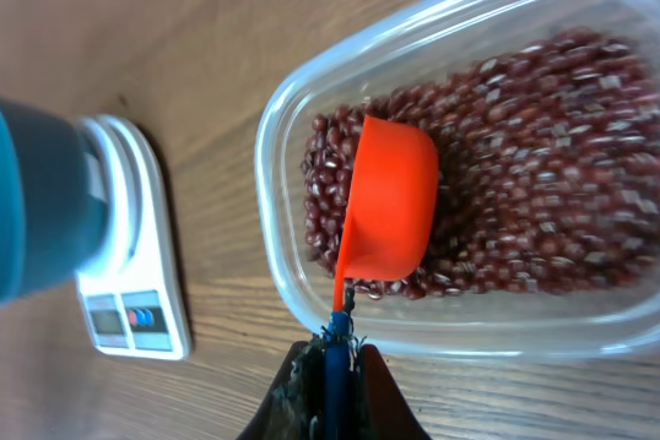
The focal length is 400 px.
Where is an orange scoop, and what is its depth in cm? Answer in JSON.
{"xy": [390, 210], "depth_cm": 13.5}
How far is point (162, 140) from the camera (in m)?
0.346
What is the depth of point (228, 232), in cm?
30.3
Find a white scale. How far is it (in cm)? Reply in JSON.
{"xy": [128, 281], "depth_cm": 34.8}
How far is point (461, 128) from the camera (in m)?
0.165
